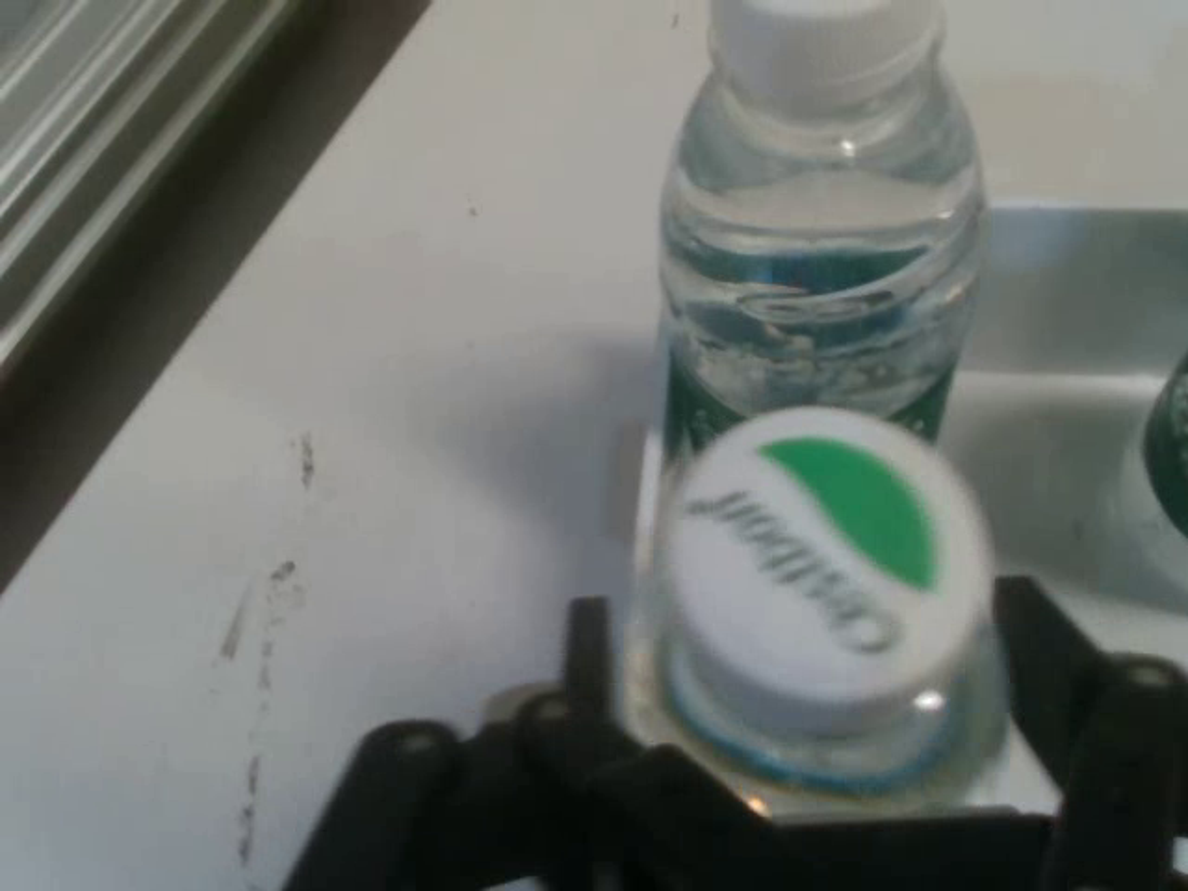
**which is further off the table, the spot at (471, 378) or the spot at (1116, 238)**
It's the spot at (1116, 238).

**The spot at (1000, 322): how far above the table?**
It's 24 millimeters up.

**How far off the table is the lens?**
It's 296 millimeters up.

